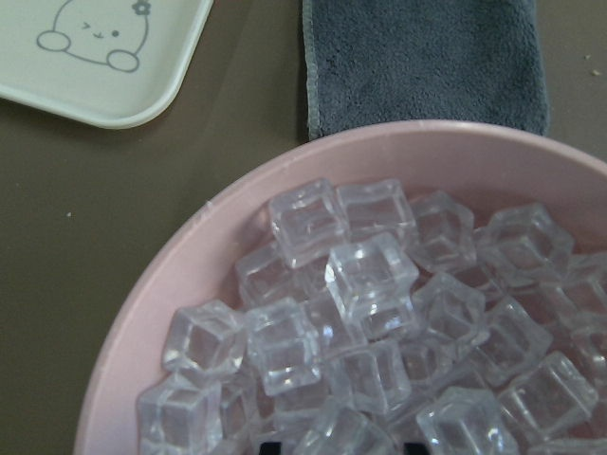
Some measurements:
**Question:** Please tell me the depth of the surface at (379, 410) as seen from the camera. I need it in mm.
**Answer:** about 157 mm

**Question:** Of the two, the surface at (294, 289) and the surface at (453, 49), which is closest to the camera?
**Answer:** the surface at (294, 289)

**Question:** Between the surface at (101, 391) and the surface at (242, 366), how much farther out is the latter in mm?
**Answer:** about 39 mm

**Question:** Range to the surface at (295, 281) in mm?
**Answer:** about 162 mm

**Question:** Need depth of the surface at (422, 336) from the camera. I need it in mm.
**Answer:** about 163 mm

